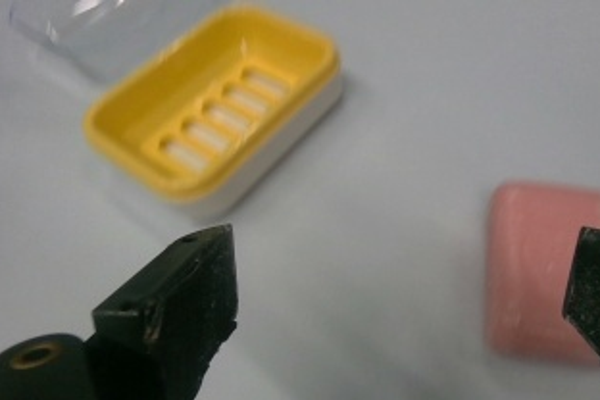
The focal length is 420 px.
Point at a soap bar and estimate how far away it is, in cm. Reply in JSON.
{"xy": [539, 260], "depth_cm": 17.1}
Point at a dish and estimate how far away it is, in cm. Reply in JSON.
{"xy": [212, 106], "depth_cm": 25.5}
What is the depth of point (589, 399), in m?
0.173
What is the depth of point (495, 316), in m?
0.170
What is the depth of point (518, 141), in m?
0.241
